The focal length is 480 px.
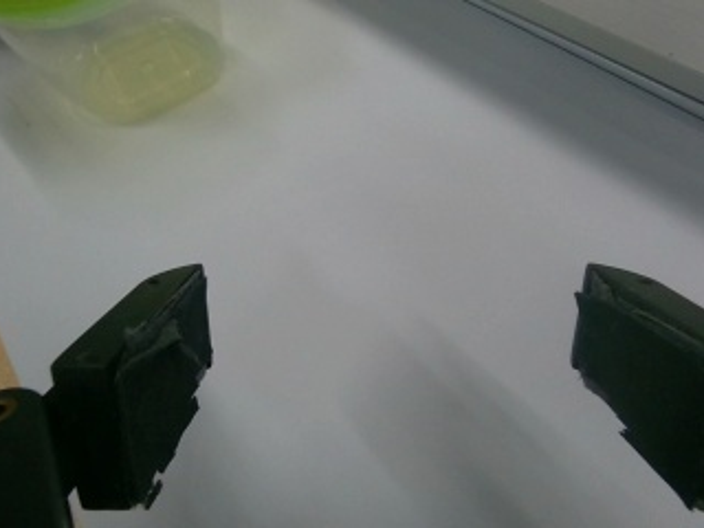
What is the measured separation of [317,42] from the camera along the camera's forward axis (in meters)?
0.227

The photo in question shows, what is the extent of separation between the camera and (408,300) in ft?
0.507

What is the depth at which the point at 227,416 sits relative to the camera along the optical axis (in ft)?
0.462

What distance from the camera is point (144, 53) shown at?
235 millimetres

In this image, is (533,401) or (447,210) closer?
(533,401)

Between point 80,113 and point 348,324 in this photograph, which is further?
point 80,113

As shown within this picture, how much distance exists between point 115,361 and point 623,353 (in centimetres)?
7.9

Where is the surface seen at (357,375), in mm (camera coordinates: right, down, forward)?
(2, 33, 143)

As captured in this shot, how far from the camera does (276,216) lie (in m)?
0.176

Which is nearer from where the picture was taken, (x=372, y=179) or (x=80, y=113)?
(x=372, y=179)

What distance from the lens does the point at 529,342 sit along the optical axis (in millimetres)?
144

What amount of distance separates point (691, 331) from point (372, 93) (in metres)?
0.165

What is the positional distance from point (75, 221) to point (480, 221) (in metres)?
0.153

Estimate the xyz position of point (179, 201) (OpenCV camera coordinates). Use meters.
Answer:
(-0.067, -0.024, 0.185)

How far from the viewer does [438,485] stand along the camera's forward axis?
0.126m

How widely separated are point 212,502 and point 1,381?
8.4 cm

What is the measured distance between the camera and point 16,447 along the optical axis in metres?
0.056

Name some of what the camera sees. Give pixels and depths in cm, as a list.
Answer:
- tub [111, 56]: 23.6 cm
